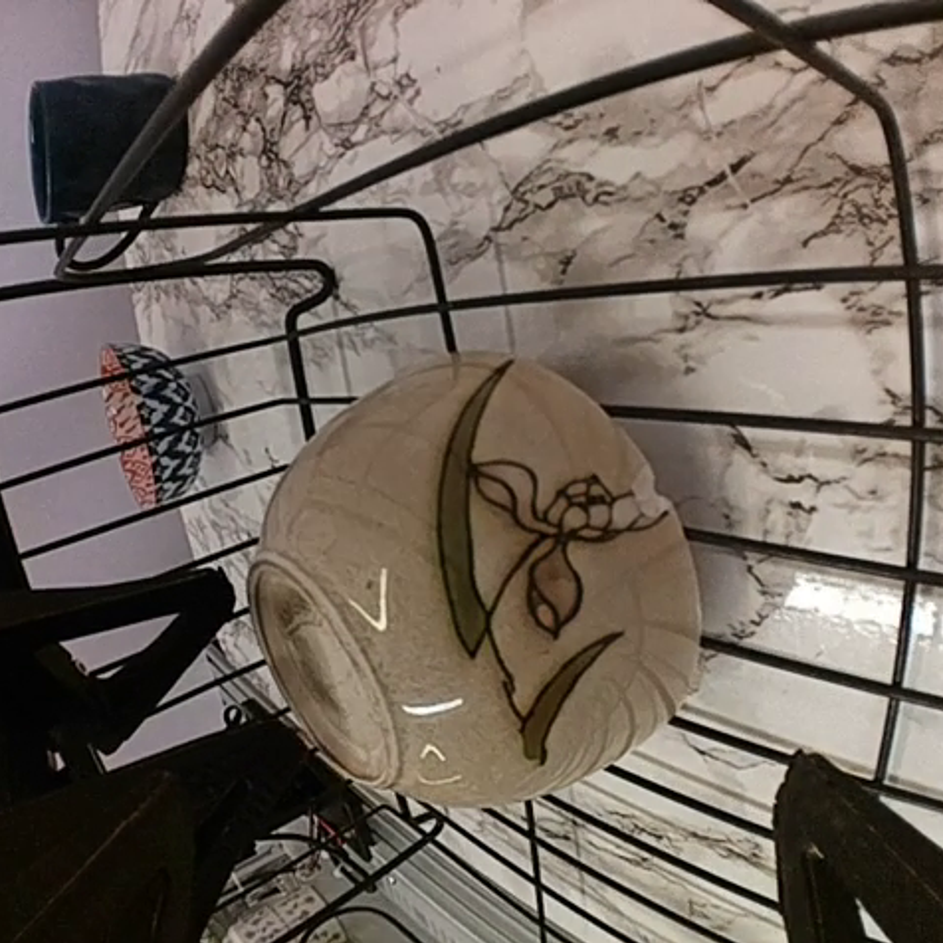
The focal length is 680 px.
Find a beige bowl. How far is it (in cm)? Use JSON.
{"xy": [474, 593], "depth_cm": 11.9}
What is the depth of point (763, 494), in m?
0.146
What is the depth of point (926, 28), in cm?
8.6
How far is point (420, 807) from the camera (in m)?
0.349
